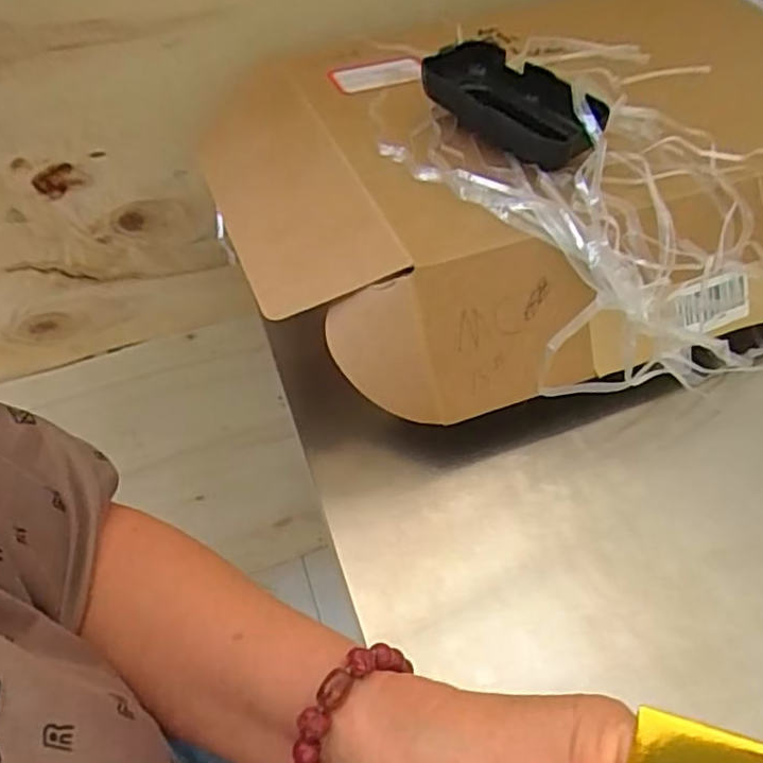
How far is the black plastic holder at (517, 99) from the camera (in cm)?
40.0
